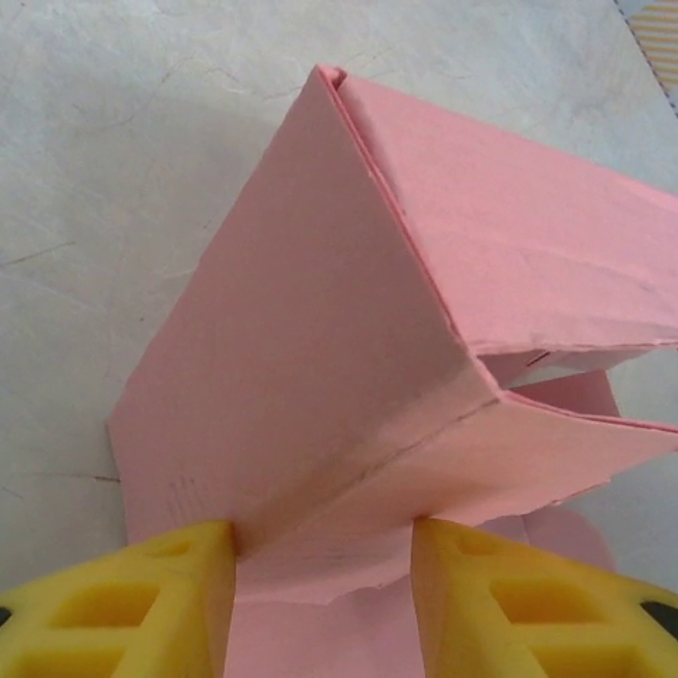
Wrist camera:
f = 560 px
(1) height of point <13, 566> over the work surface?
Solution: 0.0 centimetres
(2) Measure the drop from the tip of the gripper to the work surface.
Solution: 5.5 centimetres
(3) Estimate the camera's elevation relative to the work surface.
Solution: 13.7 centimetres
